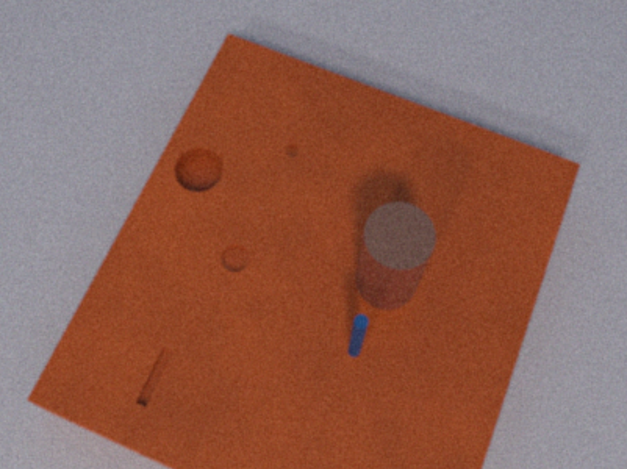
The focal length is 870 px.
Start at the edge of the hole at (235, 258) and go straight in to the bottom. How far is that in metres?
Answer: Roughly 0.004 m
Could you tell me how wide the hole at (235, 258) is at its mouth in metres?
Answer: Roughly 0.014 m
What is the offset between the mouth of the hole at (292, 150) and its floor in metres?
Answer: Roughly 0.003 m
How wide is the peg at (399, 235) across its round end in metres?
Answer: Roughly 0.030 m
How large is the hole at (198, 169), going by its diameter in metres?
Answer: Roughly 0.025 m
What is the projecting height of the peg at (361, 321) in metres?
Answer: Roughly 0.057 m
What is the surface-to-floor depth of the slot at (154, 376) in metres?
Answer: Roughly 0.005 m
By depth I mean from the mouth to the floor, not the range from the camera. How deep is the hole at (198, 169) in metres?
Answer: Roughly 0.013 m
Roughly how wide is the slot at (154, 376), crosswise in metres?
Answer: Roughly 0.005 m
